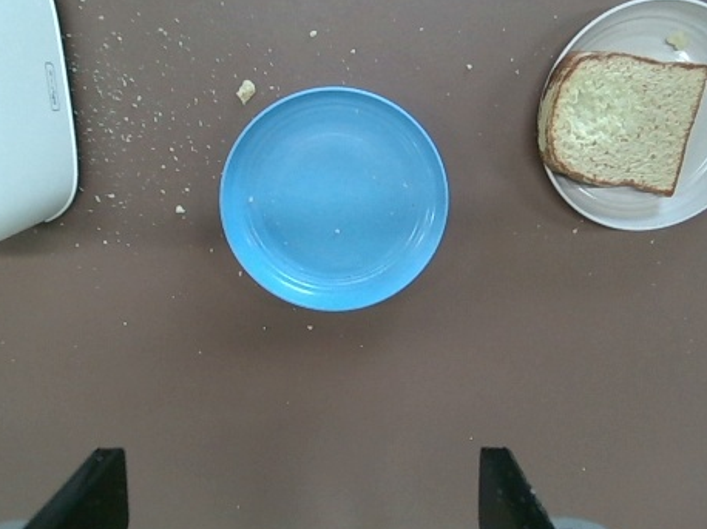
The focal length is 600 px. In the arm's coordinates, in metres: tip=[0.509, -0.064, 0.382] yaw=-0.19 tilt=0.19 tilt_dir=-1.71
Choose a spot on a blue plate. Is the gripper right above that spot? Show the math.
Blue plate: at (332, 181)
Spot straight below the gripper: (326, 185)
Error right in the picture: about 0.005 m
Error up in the picture: about 0.004 m
Picture right, in the arm's axes = (cos(yaw), sin(yaw)) = (cos(-0.19), sin(-0.19)) = (0.982, -0.189)
Picture up, in the arm's axes = (-sin(yaw), cos(yaw)) = (0.189, 0.982)
Move = error right * picture right + error up * picture up = 0.005 * (0.982, -0.189) + 0.004 * (0.189, 0.982) = (0.006, 0.003) m
Goal = tip + move = (0.509, -0.064) + (0.006, 0.003) = (0.515, -0.061) m
Length of the move = sqrt(0.006^2 + 0.003^2) = 0.007 m
Lined up (within 0.02 m)? 0.007 < 0.02, so yes
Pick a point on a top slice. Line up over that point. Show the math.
Top slice: at (618, 113)
Spot straight below the gripper: (326, 185)
Error right in the picture: about 0.244 m
Error up in the picture: about 0.060 m
Picture right, in the arm's axes = (cos(yaw), sin(yaw)) = (cos(-0.19), sin(-0.19)) = (0.982, -0.189)
Picture up, in the arm's axes = (-sin(yaw), cos(yaw)) = (0.189, 0.982)
Move = error right * picture right + error up * picture up = 0.244 * (0.982, -0.189) + 0.060 * (0.189, 0.982) = (0.251, 0.013) m
Goal = tip + move = (0.509, -0.064) + (0.251, 0.013) = (0.760, -0.051) m
Length of the move = sqrt(0.251^2 + 0.013^2) = 0.251 m
Lined up already (within 0.02 m)? 0.251 >= 0.02, so no
